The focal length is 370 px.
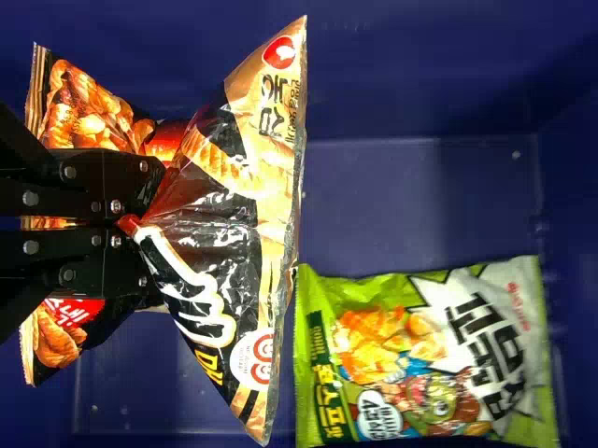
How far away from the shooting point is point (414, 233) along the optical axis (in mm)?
270

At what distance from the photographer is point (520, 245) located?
0.265 meters

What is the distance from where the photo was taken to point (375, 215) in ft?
0.895

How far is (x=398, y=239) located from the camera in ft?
0.886

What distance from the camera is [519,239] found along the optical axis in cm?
26.5

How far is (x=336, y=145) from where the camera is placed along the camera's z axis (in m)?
0.281

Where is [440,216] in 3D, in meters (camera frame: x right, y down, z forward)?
(0.101, -0.004, 0.271)

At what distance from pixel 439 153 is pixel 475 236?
2.65 inches

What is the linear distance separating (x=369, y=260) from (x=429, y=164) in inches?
3.38

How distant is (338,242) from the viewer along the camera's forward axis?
271 mm

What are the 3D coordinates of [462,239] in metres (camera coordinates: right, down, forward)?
(0.116, 0.013, 0.268)

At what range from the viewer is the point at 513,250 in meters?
0.265

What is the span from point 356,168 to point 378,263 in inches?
2.88
